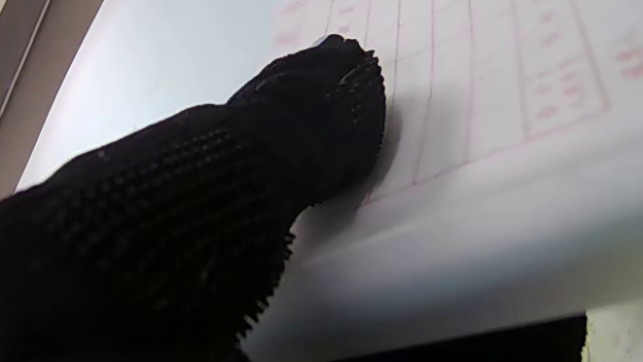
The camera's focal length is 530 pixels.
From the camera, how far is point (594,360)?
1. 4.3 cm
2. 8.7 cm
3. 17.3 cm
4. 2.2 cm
3. 17.3 cm
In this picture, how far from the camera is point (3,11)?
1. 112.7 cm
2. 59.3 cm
2. 59.3 cm
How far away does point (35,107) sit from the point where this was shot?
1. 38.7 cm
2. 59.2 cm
2. 59.2 cm
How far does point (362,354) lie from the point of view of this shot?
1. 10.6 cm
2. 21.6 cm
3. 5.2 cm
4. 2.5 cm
1. 10.6 cm
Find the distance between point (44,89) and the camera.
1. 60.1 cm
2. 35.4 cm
1. 60.1 cm
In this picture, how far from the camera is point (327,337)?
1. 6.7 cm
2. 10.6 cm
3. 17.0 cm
2. 10.6 cm
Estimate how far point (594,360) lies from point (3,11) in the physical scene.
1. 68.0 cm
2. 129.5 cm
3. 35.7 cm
1. 68.0 cm
